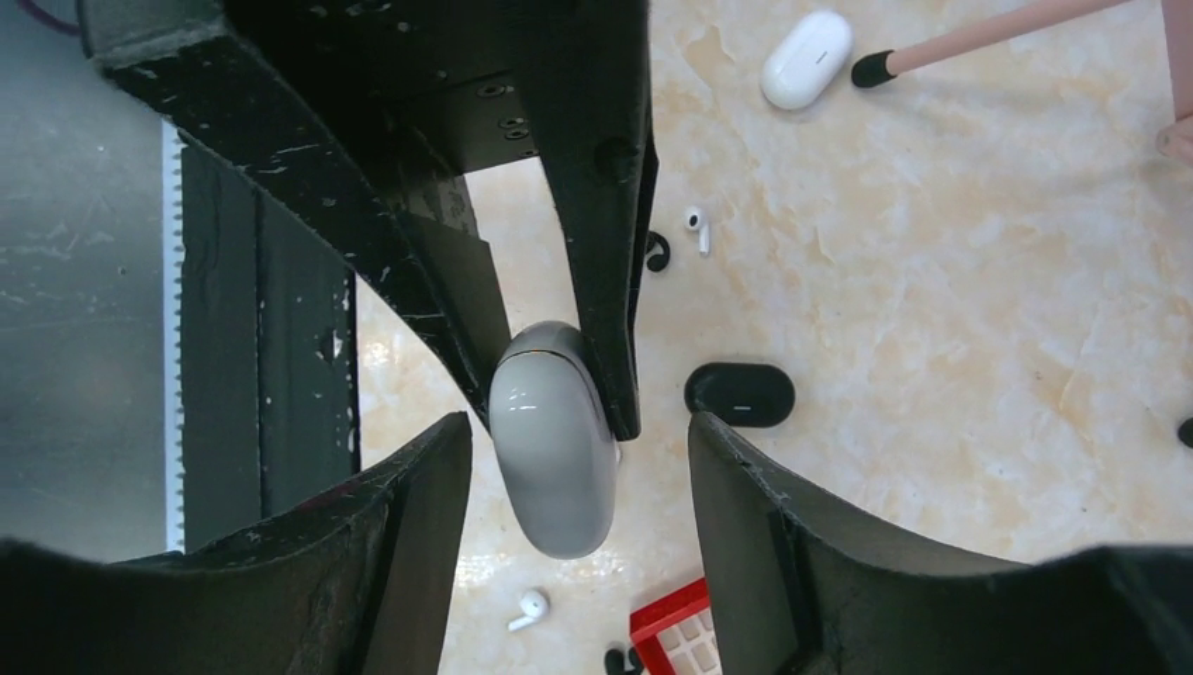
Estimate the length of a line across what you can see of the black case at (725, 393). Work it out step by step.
Actual span: about 6.6 cm
Edges: (684, 392), (793, 397)
Span in the image = sqrt((793 - 684)^2 + (397 - 392)^2) = 109 px
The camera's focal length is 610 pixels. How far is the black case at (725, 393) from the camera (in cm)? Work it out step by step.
Depth = focal length * actual span / span in the image = 610 * 6.6 / 109 = 36.9 cm
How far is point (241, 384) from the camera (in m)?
0.401
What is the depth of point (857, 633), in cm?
5.8
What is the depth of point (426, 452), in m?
0.111
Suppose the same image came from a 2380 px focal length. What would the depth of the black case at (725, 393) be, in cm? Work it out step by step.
Depth = focal length * actual span / span in the image = 2380 * 6.6 / 109 = 144.1 cm
